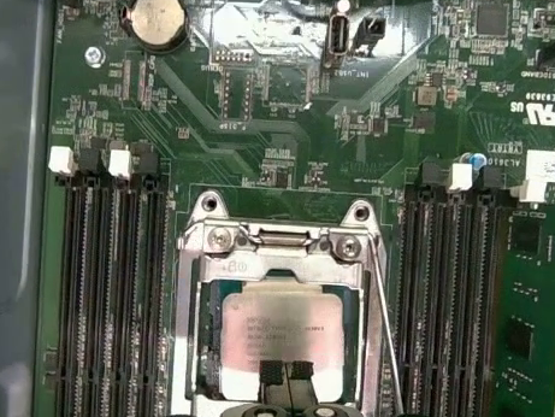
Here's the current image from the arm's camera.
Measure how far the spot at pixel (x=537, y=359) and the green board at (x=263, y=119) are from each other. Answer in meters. approx. 0.121 m
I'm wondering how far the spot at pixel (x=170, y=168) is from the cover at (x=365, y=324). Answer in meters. approx. 0.091 m
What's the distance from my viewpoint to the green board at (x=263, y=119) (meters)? approx. 0.176 m
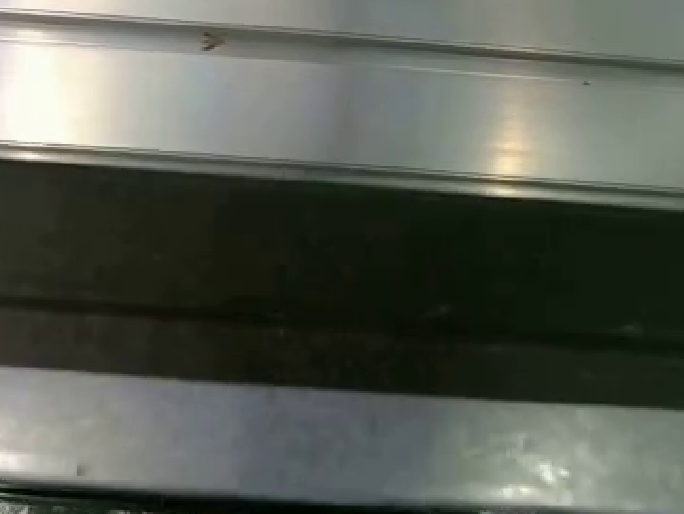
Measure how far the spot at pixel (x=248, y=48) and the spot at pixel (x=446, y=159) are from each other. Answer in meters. approx. 0.069 m
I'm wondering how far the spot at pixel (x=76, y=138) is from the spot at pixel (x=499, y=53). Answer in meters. approx. 0.132 m
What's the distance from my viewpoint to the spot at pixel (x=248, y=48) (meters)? approx. 0.227 m
